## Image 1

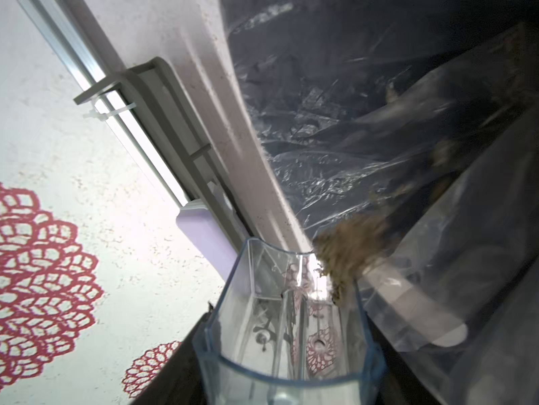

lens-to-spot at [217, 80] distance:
0.334 m.
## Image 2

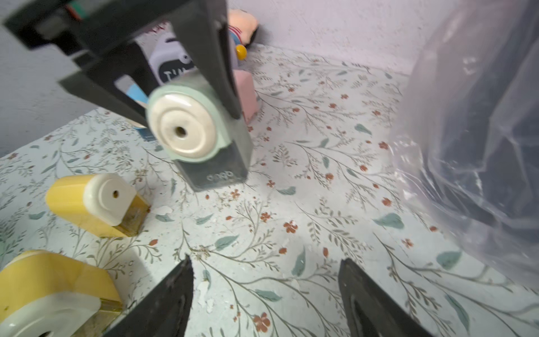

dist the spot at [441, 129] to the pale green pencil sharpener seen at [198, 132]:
0.230 m.
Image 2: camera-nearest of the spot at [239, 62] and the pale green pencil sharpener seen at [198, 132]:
The pale green pencil sharpener seen at [198, 132].
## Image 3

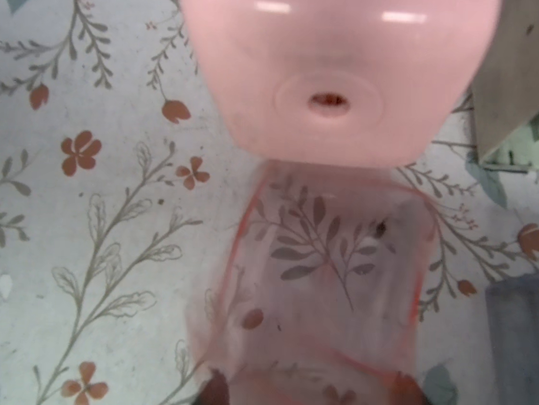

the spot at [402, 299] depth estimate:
0.107 m.
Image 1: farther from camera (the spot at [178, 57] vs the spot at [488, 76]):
The spot at [178, 57].
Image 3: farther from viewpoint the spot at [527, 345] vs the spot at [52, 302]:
The spot at [52, 302].
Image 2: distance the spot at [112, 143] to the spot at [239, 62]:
0.383 m.
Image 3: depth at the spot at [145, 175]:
0.133 m.
